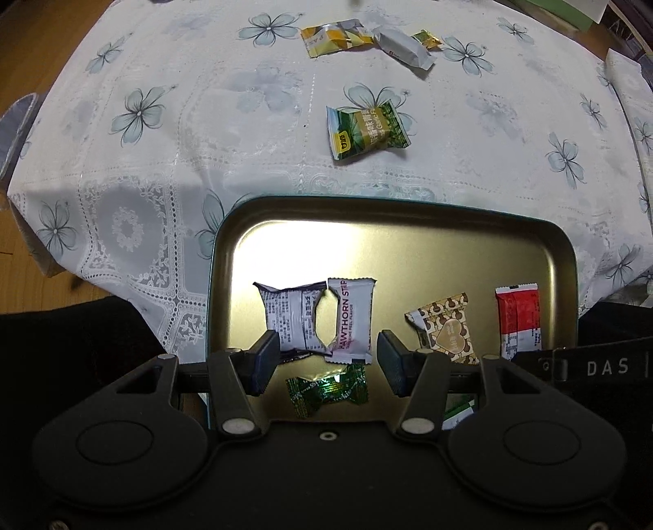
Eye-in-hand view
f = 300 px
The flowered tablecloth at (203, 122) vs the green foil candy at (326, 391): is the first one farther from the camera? yes
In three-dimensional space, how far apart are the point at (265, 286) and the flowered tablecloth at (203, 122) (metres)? It comes to 0.172 metres.
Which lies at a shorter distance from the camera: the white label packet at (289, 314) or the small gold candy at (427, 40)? The white label packet is in front.
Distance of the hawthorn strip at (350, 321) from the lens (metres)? 0.220 metres, roughly.
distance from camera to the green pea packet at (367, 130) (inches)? Close to 9.2 inches.
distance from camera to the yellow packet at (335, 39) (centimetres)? Looks like 26.0 centimetres.
